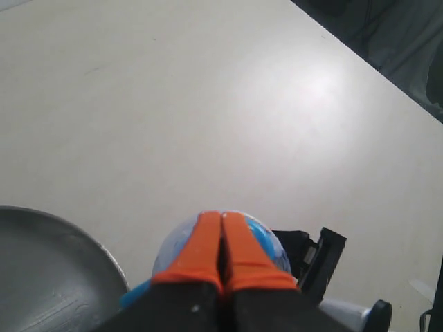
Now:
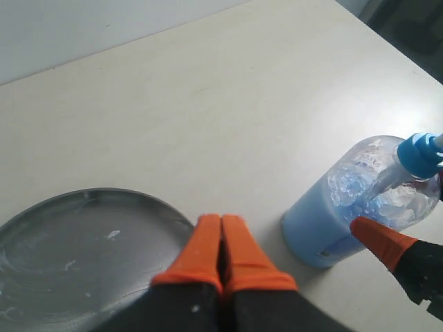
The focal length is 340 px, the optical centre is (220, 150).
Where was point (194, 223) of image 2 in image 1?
[95, 233]
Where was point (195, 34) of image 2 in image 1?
out of view
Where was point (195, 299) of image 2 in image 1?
on the gripper
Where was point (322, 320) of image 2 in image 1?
on the gripper
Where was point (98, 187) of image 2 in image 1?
out of view
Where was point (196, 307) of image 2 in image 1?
on the gripper
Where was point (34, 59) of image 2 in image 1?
out of view
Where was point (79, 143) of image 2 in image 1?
out of view
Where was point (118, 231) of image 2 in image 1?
out of view
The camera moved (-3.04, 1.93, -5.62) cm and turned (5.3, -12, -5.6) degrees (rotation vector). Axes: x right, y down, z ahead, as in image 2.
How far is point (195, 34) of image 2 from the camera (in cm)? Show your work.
In image 1: out of view, so can't triangulate
Depth by eye ≈ 61.0 cm
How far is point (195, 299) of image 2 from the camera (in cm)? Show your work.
In image 1: it moves with the camera, so can't triangulate
Depth by eye ≈ 6.8 cm
